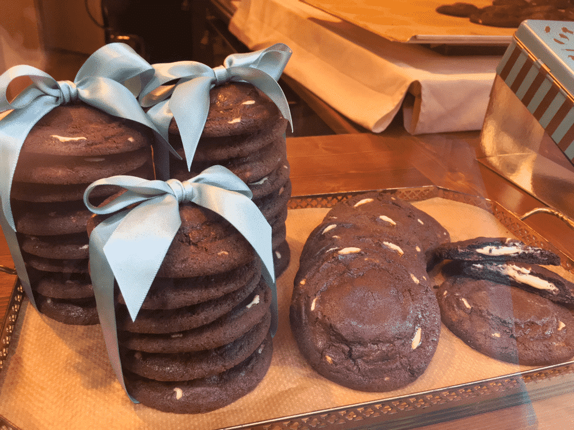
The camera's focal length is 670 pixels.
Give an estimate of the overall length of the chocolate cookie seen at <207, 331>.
0.088 metres end to end.
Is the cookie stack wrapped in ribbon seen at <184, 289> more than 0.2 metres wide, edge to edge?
nope
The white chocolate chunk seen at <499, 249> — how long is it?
About 0.034 metres.
